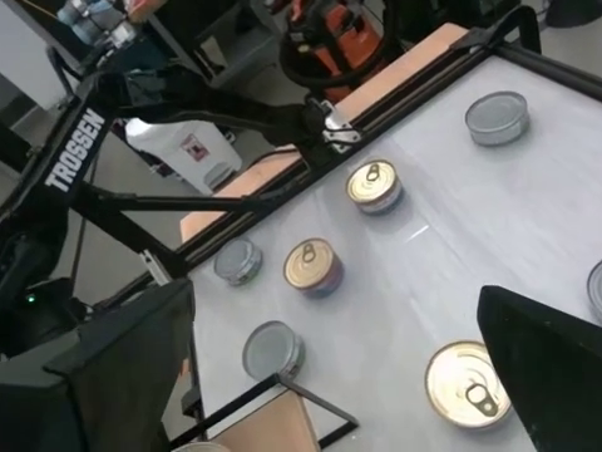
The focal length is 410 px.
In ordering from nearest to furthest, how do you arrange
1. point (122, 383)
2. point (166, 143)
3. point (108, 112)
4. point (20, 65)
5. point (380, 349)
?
1. point (122, 383)
2. point (108, 112)
3. point (380, 349)
4. point (166, 143)
5. point (20, 65)

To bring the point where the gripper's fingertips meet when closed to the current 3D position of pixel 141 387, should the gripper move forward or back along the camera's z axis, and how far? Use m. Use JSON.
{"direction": "back", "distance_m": 0.030}

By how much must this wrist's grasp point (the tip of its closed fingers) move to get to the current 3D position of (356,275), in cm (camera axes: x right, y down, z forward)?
(7.2, 5.5, 49.7)

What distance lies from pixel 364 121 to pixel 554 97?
0.322 meters

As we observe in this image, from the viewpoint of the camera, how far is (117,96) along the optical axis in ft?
1.435

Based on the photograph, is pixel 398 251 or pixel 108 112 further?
pixel 398 251

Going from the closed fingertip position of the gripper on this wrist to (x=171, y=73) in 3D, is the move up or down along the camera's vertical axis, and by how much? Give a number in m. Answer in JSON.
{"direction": "up", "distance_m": 0.202}

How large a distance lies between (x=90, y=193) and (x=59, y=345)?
0.684 metres

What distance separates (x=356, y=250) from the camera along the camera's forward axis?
0.633 m

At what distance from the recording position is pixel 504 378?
9.5cm

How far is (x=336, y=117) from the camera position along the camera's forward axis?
0.822 m

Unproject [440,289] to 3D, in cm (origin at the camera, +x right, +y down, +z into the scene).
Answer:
(18.1, 8.2, 52.3)

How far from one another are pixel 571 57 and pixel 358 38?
1002mm

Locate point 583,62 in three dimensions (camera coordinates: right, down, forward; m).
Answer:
(1.202, -0.695, 1.705)

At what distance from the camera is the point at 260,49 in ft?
9.637

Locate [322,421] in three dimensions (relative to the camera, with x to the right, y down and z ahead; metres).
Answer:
(0.027, 0.242, 0.500)

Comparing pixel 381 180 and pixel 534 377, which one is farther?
pixel 381 180

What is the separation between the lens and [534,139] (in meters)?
0.580

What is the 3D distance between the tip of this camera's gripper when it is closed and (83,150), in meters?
0.385

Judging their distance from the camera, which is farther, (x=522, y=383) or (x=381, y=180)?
(x=381, y=180)

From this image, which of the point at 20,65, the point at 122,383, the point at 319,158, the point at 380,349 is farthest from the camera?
the point at 20,65

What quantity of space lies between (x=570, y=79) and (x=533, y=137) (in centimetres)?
10.9

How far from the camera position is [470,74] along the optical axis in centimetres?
73.2

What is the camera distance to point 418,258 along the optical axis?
0.569 meters

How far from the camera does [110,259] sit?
280.3cm

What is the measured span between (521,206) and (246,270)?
0.435 m

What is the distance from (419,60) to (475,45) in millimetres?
116
